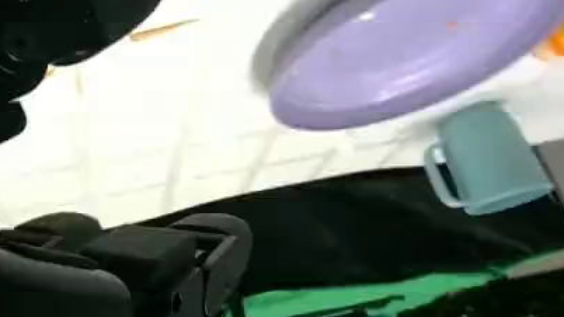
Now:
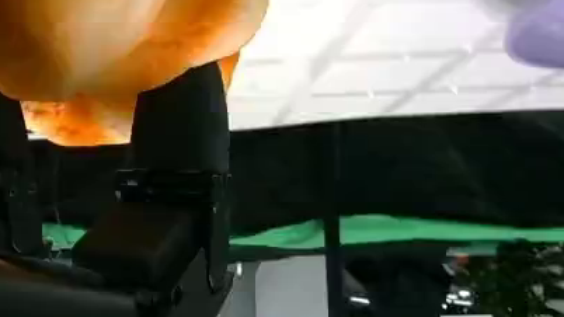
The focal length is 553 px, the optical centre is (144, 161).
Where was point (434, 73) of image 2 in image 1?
[262, 150]
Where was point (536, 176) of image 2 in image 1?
[390, 237]
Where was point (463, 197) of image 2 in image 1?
[339, 264]
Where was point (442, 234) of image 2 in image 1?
[334, 302]
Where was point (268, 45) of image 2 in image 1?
[138, 140]
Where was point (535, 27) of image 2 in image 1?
[288, 104]
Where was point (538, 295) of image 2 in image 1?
out of view
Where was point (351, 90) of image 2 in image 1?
[210, 172]
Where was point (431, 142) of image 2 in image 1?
[303, 223]
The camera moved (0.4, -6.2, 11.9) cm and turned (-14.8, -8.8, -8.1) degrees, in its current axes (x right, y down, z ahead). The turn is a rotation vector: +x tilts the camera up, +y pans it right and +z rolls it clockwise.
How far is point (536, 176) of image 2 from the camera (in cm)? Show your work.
Same point in image 1: (390, 237)
Lens distortion: too large to triangulate
Depth by eye ≈ 83.4 cm
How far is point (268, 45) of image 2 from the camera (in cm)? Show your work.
Same point in image 1: (138, 140)
Lens distortion: small
Without the rotation = (138, 140) rotated by (14.8, 8.8, 8.1) degrees = (239, -3)
Shift in y = -3 − 45 = -48 px
Pixels from centre = -3 − 161 = -164 px
Depth = (focal length × move down − pixels from centre × move ahead) ÷ shift = (553 × (-6.2) − (-164) × 11.9) ÷ (-48) = (-3428.6 − (-1951.6)) ÷ (-48) = -1477 ÷ (-48) = 30.8 cm
